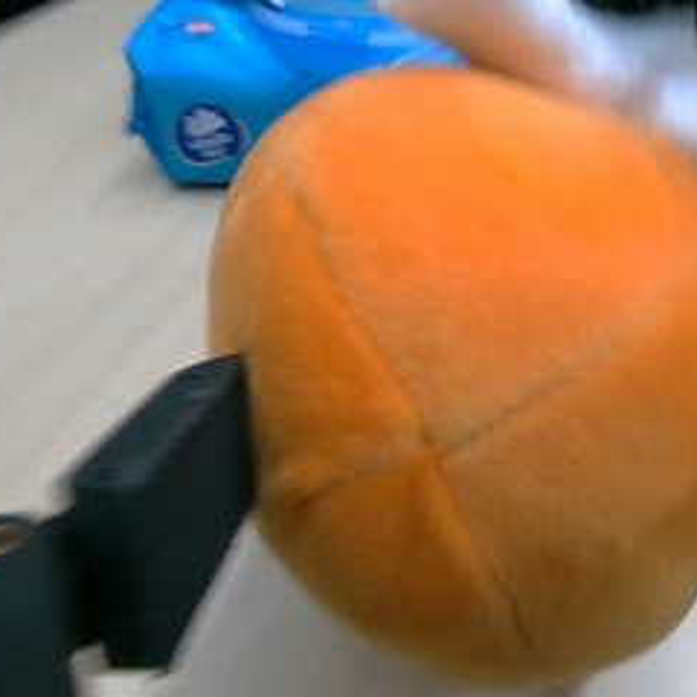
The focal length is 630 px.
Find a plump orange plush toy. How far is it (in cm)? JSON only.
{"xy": [489, 300], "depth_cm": 7.7}
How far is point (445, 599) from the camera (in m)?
0.08
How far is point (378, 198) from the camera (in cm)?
8.4
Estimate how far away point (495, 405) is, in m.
0.08
